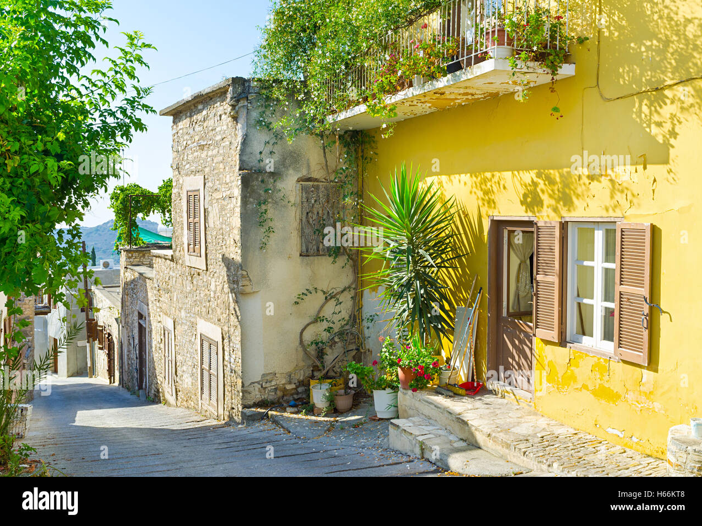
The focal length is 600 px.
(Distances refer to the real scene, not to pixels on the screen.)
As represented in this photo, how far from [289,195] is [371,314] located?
2230 millimetres

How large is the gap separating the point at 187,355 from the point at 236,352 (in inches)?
104

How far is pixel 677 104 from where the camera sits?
191 inches

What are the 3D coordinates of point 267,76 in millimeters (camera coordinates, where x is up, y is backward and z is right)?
(2751, -8841, -1229)

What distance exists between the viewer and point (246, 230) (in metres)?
8.76

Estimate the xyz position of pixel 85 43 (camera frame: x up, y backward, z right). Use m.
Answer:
(2.25, -6.15, -2.72)

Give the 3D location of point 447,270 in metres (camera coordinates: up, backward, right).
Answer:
(-0.10, -7.71, 1.24)

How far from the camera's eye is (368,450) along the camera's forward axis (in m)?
6.84

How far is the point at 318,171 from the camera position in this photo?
9244 millimetres

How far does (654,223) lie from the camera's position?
5.06 m

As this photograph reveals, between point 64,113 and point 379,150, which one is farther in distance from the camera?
point 379,150

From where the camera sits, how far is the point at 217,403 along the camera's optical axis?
9.73m

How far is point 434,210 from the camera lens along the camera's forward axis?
7.90 m

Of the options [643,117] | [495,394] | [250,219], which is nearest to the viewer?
[643,117]

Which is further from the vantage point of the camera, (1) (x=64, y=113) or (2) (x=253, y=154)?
(2) (x=253, y=154)

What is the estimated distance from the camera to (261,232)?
8857 millimetres

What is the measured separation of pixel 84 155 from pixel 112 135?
460mm

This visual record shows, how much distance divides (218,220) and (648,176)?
6457 millimetres

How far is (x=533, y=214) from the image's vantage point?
20.7ft

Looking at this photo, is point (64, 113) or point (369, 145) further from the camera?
point (369, 145)

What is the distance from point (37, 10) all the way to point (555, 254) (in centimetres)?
549

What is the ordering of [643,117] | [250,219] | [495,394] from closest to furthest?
[643,117], [495,394], [250,219]

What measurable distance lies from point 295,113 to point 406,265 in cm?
321
